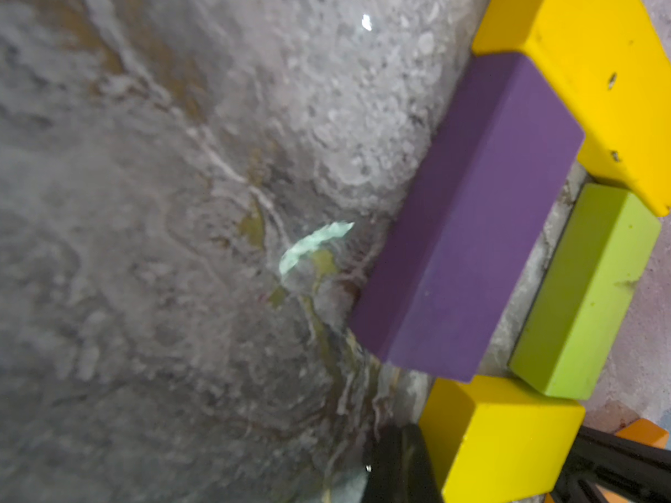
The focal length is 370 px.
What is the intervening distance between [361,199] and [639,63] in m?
0.075

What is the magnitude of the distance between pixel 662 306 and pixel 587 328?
0.345 ft

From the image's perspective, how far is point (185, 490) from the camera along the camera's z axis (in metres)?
0.077

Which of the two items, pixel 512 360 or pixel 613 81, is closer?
pixel 613 81

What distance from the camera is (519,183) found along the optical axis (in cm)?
7.0

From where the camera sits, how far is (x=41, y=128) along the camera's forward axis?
0.053 meters

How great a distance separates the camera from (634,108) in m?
0.080

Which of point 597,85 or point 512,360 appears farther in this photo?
point 512,360

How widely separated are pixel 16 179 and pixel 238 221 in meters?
0.027

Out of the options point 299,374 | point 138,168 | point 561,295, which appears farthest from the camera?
point 561,295

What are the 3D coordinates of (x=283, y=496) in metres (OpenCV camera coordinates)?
(-0.010, 0.050, 0.088)

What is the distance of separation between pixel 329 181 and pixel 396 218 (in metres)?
0.017

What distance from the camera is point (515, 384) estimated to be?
0.107 meters

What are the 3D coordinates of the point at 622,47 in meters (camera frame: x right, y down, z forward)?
(0.064, -0.043, 0.072)

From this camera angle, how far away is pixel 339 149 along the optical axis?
0.069 meters

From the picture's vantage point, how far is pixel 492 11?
70 millimetres

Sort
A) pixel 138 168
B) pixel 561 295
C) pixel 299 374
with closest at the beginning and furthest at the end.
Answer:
pixel 138 168, pixel 299 374, pixel 561 295

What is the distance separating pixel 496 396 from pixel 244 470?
0.061 m

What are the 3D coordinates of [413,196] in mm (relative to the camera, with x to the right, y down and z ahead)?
(16, -11, 74)

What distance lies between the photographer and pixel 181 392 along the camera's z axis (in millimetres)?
71

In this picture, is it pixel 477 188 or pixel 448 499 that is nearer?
pixel 477 188

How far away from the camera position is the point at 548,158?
7.2 centimetres

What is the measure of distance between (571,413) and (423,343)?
0.244 ft
